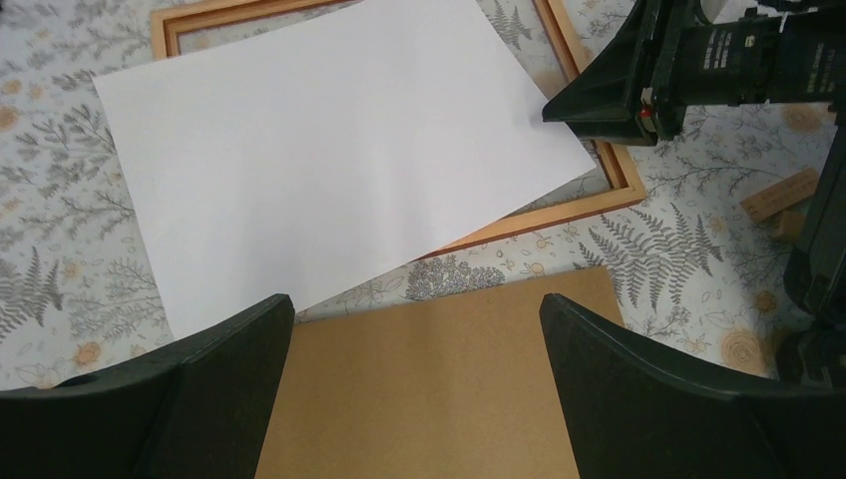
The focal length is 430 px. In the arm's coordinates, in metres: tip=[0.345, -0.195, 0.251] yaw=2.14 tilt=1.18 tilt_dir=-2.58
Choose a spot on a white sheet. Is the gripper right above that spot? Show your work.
White sheet: pixel (330, 142)
Going straight down, the gripper lands at: (416, 347)
Gap right in the picture: about -0.088 m
Gap up in the picture: about 0.200 m
Picture right, in the arm's axes = (cos(yaw), sin(yaw)) = (cos(2.14), sin(2.14)) = (-0.539, 0.842)
Picture up, in the arm's axes = (-sin(yaw), cos(yaw)) = (-0.842, -0.539)
Move = gap right * picture right + gap up * picture up = -0.088 * (-0.539, 0.842) + 0.200 * (-0.842, -0.539) = (-0.121, -0.182) m
Target = tip + move = (0.345, -0.195) + (-0.121, -0.182) = (0.224, -0.377) m
Length of the move = sqrt((-0.121)^2 + (-0.182)^2) = 0.219 m
Lined up (within 0.02 m)? 0.219 >= 0.02, so no
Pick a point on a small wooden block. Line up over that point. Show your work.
Small wooden block: pixel (791, 220)
Going straight down, the gripper lands at: (416, 347)
Gap right in the picture: about 0.352 m
Gap up in the picture: about 0.116 m
Picture right, in the arm's axes = (cos(yaw), sin(yaw)) = (cos(2.14), sin(2.14)) = (-0.539, 0.842)
Picture up, in the arm's axes = (-sin(yaw), cos(yaw)) = (-0.842, -0.539)
Move = gap right * picture right + gap up * picture up = 0.352 * (-0.539, 0.842) + 0.116 * (-0.842, -0.539) = (-0.287, 0.234) m
Target = tip + move = (0.345, -0.195) + (-0.287, 0.234) = (0.058, 0.039) m
Length of the move = sqrt((-0.287)^2 + 0.234^2) = 0.370 m
Lined up to begin with (within 0.02 m)? 0.370 >= 0.02, so no
